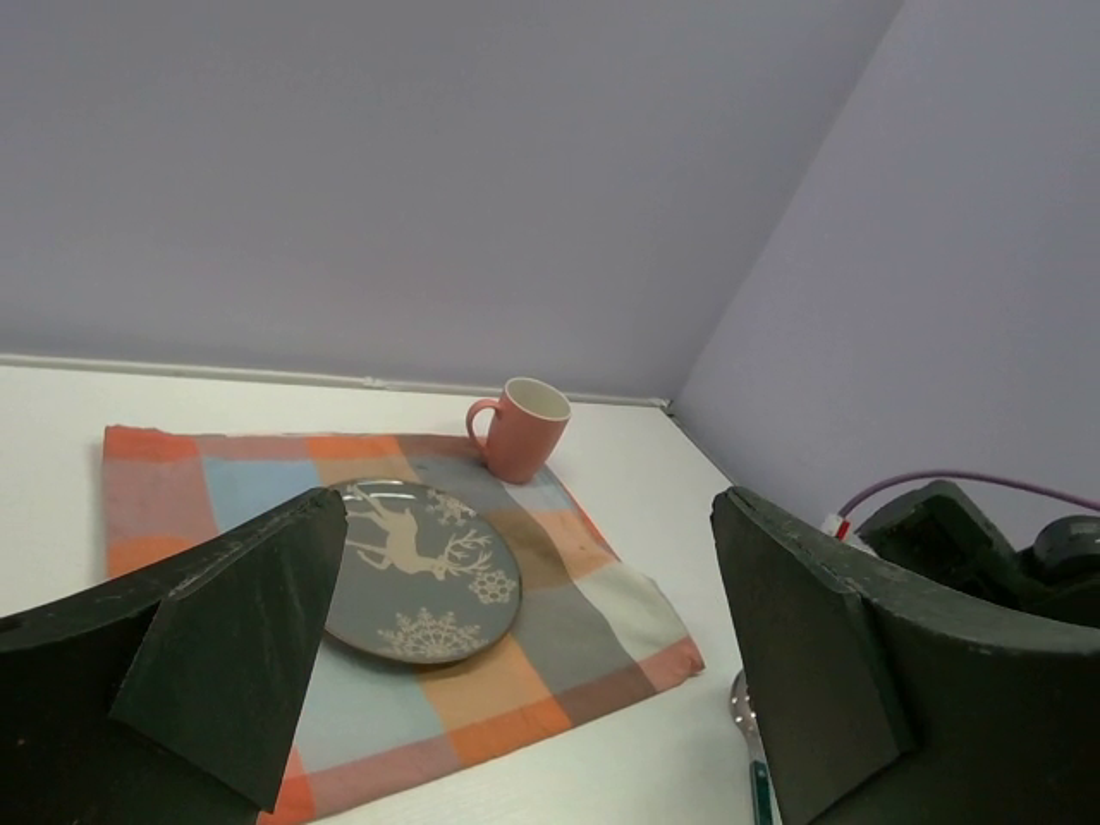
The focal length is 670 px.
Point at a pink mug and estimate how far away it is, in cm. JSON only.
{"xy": [533, 411], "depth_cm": 78.8}
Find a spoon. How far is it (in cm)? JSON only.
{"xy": [734, 696], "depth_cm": 63.0}
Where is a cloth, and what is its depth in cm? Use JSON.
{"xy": [597, 643], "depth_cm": 62.2}
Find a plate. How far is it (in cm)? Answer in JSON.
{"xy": [430, 588], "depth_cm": 58.9}
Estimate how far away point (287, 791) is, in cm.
40.9
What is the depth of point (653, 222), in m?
0.92
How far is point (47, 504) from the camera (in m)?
0.51
